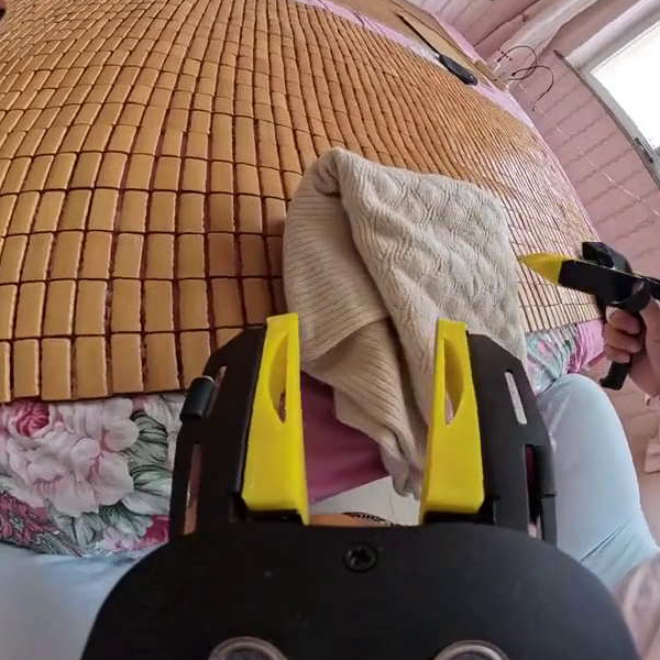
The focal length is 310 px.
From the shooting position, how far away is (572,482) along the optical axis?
0.276 metres

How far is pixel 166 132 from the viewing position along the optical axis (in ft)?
0.757

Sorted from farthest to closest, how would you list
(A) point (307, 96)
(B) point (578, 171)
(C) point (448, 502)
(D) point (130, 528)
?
(B) point (578, 171) → (A) point (307, 96) → (D) point (130, 528) → (C) point (448, 502)

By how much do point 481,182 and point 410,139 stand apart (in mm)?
162

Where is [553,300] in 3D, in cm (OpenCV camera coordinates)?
(38.4, -4.7, 44.3)

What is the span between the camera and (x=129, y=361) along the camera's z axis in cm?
17.5

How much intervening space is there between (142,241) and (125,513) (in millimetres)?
180

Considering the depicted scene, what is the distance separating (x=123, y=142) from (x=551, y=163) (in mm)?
1244

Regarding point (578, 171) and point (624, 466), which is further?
point (578, 171)

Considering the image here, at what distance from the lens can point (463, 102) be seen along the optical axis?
0.616 meters

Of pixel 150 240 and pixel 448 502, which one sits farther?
pixel 150 240

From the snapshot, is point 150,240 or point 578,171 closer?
point 150,240

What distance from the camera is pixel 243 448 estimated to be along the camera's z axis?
0.074 m

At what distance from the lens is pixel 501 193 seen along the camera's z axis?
0.495 meters

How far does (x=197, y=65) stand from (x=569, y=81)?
79.37 inches

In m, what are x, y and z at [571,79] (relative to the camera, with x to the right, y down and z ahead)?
(1.330, -1.440, 1.033)

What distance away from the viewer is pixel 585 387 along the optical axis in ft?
1.248

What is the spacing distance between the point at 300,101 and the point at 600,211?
1.629 metres

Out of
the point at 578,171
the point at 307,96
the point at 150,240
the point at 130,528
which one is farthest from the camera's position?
the point at 578,171

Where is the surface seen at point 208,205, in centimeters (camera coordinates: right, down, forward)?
(-10.1, -9.9, 23.1)

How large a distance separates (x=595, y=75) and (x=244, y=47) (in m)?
2.082

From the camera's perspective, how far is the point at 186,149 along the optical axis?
0.772 feet

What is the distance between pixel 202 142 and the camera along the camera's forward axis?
0.245 m
